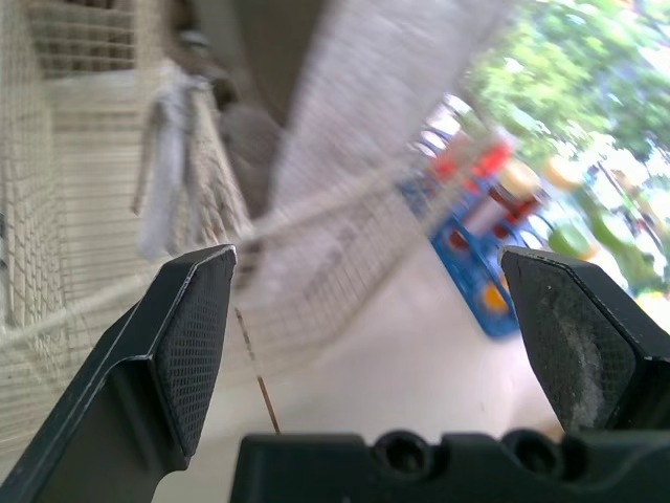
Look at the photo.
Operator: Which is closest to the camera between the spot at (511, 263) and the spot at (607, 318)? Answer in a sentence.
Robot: Measured from the camera, the closer of the spot at (511, 263) and the spot at (607, 318) is the spot at (607, 318).
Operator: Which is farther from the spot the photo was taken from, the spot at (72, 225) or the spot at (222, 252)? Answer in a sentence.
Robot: Between the spot at (72, 225) and the spot at (222, 252), the one lying at greater depth is the spot at (72, 225).
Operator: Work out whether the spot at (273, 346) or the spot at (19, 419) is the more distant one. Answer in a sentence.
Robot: Between the spot at (273, 346) and the spot at (19, 419), the object deeper in the scene is the spot at (273, 346).
